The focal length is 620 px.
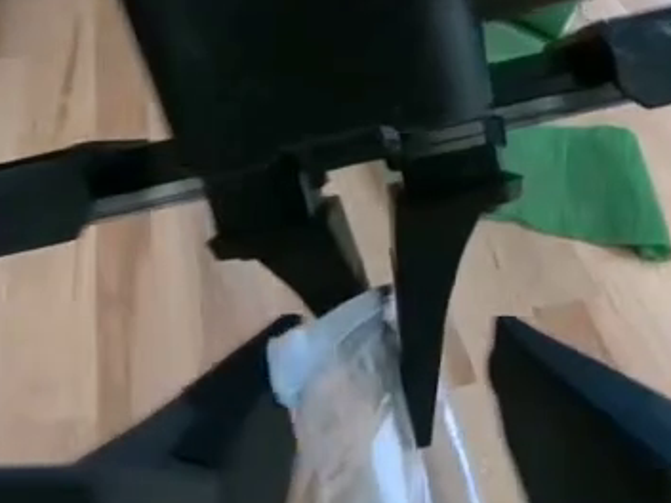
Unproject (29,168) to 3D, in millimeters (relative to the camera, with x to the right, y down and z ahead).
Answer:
(-70, -19, 140)

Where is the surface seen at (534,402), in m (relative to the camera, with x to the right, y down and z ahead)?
(0.028, 0.021, 0.087)

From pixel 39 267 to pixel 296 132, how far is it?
0.897ft

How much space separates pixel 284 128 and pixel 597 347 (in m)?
0.27

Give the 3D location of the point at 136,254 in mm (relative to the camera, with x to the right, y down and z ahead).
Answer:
(-106, 1, 330)

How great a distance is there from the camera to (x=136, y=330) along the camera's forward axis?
0.993 feet

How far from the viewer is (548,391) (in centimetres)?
8.2

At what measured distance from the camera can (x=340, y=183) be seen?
1.219 feet

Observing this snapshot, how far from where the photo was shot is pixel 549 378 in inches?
3.21

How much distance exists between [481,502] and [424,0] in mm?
236

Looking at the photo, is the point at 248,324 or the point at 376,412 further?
the point at 248,324

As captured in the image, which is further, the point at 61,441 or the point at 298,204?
the point at 61,441

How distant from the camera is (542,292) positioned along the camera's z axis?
0.33 metres

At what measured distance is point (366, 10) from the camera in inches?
3.24

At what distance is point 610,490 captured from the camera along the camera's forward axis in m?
0.07

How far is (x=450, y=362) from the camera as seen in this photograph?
30.3cm

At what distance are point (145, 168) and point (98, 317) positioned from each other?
0.565 ft

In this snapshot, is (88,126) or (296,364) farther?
(88,126)

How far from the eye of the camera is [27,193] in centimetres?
14.0

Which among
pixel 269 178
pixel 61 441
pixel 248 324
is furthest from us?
pixel 248 324

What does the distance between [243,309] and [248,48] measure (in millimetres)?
238

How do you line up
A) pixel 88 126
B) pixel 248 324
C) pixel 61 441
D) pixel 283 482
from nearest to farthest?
pixel 283 482
pixel 61 441
pixel 248 324
pixel 88 126

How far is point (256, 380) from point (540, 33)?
471 millimetres
